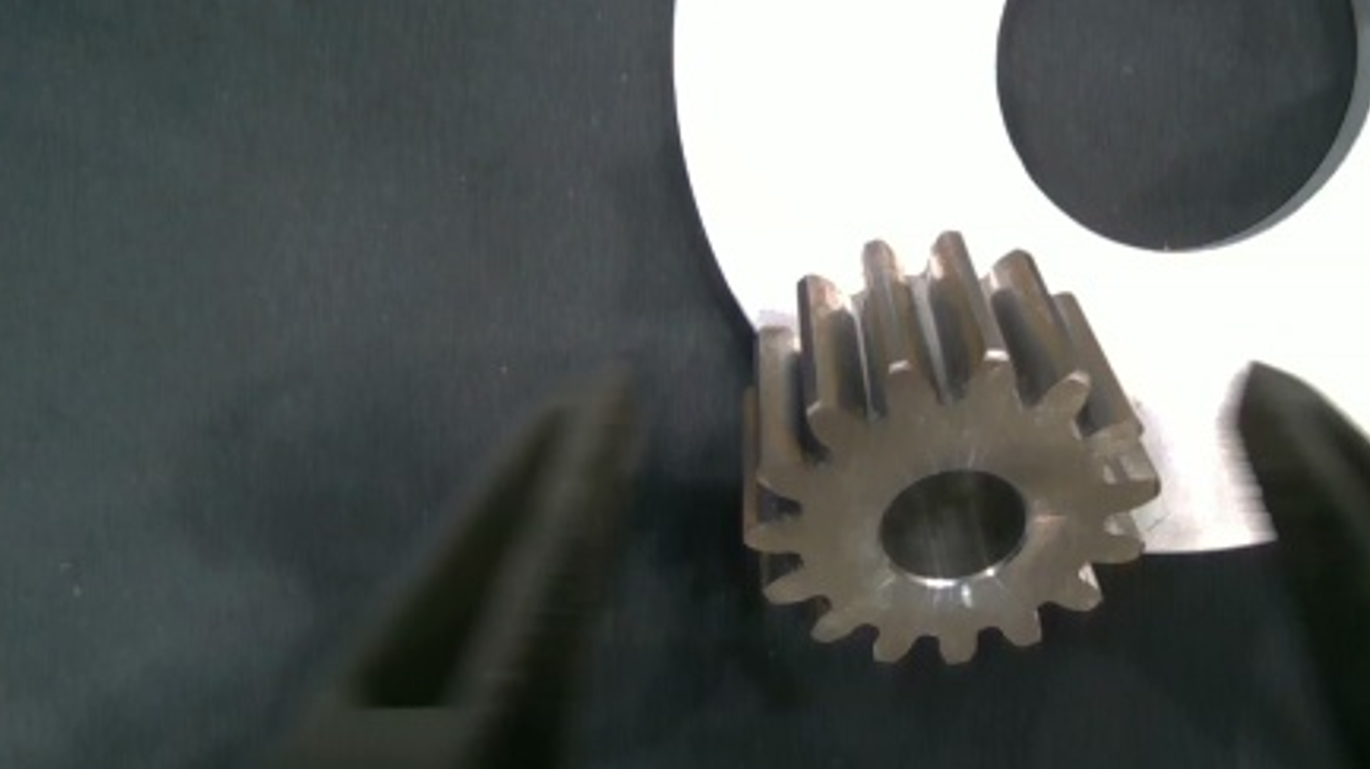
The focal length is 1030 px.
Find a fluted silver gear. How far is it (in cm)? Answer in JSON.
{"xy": [950, 463], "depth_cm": 10.5}
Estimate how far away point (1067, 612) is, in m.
0.161
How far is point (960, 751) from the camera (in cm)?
16.8
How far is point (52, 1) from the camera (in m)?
0.149
